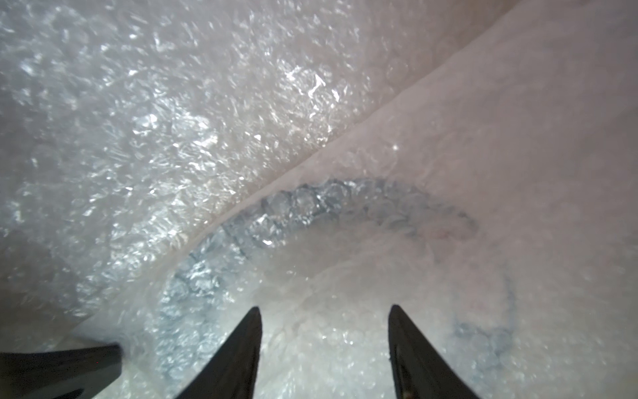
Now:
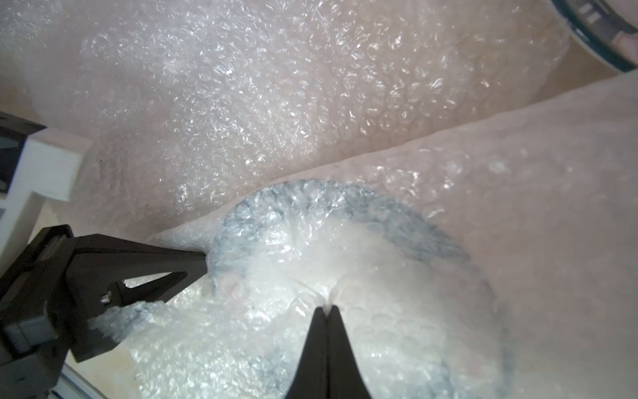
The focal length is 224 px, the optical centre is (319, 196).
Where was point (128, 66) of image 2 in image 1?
out of view
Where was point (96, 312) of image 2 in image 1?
moved
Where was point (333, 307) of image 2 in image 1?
moved
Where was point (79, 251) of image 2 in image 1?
moved
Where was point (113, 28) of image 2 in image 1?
out of view
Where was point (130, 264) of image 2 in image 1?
moved
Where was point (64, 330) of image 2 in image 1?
moved
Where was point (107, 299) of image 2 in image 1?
moved
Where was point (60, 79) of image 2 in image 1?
out of view
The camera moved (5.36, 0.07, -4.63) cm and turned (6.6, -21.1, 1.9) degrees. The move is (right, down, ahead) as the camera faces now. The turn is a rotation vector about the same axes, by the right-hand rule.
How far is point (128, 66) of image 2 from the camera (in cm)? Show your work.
Match in image 1: out of view, so can't triangulate
Depth by eye ≈ 20.7 cm
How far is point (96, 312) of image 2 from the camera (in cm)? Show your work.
Match in image 1: it moved, so can't triangulate
Depth by eye ≈ 14.8 cm
